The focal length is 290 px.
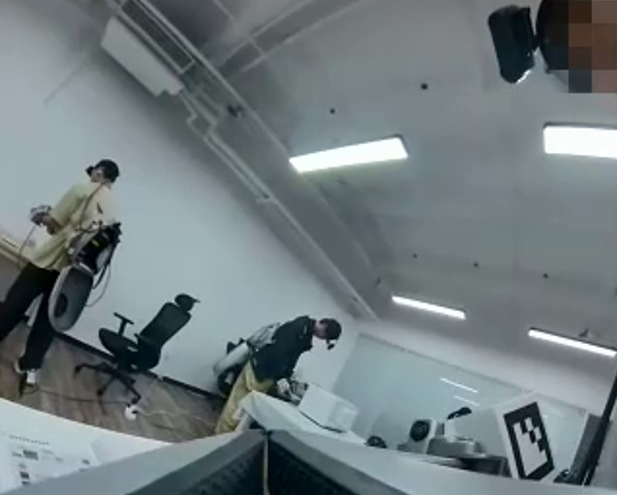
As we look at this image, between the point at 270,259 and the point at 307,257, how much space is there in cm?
80.3

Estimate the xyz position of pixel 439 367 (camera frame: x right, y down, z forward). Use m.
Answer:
(2.336, 2.027, 4.729)

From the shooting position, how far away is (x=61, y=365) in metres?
1.867

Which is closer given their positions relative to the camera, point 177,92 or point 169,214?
point 177,92

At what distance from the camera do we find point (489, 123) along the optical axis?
8.228 feet

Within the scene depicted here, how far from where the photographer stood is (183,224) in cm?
342.2

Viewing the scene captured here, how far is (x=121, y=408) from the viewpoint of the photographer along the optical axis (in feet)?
6.198

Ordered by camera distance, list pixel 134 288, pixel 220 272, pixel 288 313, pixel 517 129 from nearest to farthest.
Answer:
pixel 517 129 → pixel 134 288 → pixel 220 272 → pixel 288 313

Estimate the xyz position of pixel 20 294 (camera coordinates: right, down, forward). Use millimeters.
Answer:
(-1856, 249, 1347)

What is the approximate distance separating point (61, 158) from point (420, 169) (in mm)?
3942

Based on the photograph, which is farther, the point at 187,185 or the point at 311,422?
the point at 187,185

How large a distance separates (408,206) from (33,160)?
451.4 centimetres

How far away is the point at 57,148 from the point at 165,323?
2151 mm

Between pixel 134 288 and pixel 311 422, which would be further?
pixel 134 288

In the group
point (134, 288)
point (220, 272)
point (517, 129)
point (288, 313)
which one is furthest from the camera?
point (288, 313)

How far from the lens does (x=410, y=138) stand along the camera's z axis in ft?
10.272

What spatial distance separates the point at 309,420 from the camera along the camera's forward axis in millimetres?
2012

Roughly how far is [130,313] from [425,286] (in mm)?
5163

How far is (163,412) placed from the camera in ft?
7.726

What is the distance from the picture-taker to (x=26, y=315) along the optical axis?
2.094m

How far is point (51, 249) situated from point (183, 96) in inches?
82.05

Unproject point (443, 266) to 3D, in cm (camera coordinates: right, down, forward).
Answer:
(230.8, 29.3, 490.1)

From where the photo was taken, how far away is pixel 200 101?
114.68 inches
